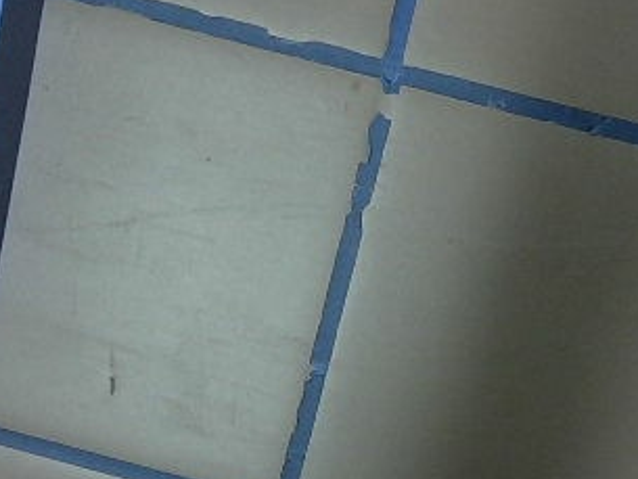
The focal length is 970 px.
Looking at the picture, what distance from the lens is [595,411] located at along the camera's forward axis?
48.3 cm

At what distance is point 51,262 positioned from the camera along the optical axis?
509mm

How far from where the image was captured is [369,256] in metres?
0.485

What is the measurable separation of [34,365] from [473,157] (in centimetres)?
25.3

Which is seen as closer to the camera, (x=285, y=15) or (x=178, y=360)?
(x=285, y=15)

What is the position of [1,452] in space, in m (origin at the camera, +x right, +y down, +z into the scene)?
(-0.170, 0.114, 0.533)

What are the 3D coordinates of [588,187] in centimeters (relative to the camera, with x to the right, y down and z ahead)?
(13.1, -2.5, 46.3)

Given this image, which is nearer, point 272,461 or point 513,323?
point 513,323

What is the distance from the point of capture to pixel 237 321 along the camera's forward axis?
50.1 centimetres

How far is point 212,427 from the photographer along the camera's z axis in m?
0.514

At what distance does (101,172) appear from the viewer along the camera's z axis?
496mm

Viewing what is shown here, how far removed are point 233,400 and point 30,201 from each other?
14.5cm

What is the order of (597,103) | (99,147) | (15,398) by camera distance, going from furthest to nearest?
(15,398) → (99,147) → (597,103)

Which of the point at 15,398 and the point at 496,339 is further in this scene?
the point at 15,398

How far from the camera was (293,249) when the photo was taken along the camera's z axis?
19.28 inches

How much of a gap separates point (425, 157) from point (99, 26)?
172 mm

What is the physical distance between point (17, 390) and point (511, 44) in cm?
31.1

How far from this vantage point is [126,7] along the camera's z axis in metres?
0.479

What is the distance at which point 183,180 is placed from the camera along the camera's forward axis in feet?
1.611

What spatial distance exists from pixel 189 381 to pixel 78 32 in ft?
0.606

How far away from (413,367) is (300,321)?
6.2 centimetres

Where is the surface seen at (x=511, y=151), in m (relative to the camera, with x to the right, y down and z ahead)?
(0.093, -0.043, 0.465)

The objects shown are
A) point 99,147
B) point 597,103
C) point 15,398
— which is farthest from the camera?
point 15,398
